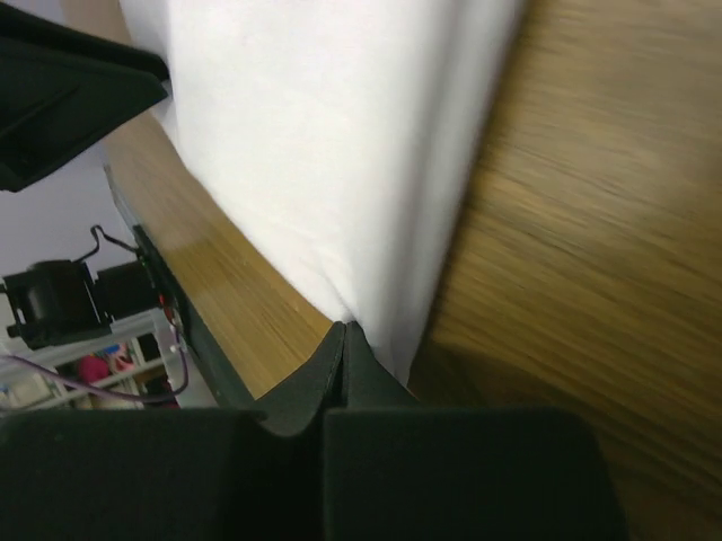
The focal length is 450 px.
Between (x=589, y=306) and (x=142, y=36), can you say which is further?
(x=142, y=36)

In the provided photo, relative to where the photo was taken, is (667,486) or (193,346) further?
(193,346)

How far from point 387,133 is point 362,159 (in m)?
0.013

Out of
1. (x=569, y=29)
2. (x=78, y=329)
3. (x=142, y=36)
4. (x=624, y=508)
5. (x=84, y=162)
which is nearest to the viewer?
(x=569, y=29)

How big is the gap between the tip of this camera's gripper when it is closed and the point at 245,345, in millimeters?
164

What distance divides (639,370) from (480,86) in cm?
5.6

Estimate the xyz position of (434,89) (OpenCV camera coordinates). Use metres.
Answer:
(0.014, -0.036, 0.086)

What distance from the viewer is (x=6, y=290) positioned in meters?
0.434

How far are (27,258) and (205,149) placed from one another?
642mm

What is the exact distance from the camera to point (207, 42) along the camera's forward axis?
0.557 feet

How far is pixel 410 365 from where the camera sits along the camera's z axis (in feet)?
0.427

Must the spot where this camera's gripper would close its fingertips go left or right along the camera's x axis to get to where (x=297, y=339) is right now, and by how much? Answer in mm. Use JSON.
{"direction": "left", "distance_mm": 26}

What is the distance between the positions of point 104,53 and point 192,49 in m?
0.070

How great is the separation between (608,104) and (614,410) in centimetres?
5.3

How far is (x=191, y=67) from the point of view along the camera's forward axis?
191 mm

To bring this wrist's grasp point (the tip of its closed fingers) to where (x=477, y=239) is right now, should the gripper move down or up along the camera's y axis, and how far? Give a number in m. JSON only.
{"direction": "up", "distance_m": 0.026}

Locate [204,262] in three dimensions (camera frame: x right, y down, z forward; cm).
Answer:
(-11.3, -0.8, 31.8)

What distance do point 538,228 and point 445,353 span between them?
47 mm

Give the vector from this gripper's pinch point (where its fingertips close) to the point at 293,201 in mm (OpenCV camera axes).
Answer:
(-19, -44, 4)

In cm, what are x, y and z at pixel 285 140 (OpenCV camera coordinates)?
(-2.5, -4.3, 14.4)

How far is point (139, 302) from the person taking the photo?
1.647 ft

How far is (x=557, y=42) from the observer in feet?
0.220

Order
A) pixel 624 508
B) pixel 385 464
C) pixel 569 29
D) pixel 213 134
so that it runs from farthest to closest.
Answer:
pixel 213 134, pixel 624 508, pixel 569 29, pixel 385 464

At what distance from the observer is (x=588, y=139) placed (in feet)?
0.223

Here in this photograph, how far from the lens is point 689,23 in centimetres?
5.4

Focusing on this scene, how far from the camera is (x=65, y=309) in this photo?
45.3cm

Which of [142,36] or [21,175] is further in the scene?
[142,36]
